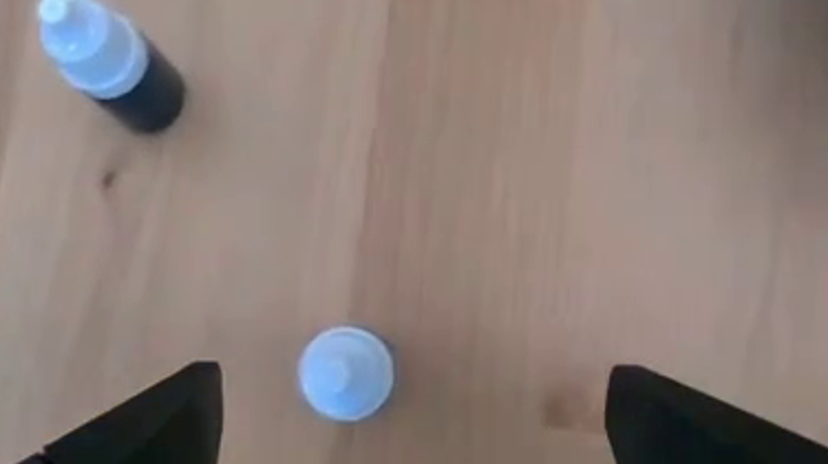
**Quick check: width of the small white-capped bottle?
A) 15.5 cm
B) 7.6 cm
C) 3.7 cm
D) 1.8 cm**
D) 1.8 cm

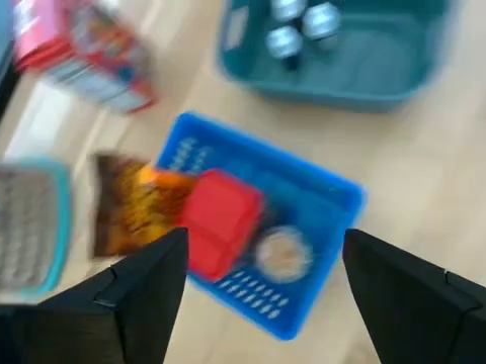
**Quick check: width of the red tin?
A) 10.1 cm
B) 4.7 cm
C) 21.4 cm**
B) 4.7 cm

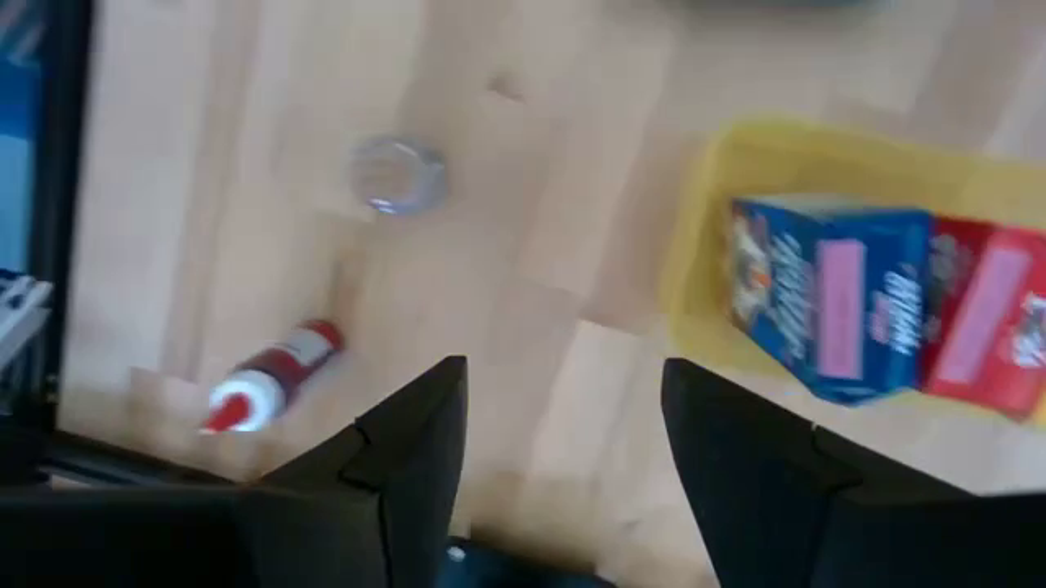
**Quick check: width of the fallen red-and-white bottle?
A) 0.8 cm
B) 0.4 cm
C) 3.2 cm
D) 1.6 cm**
C) 3.2 cm

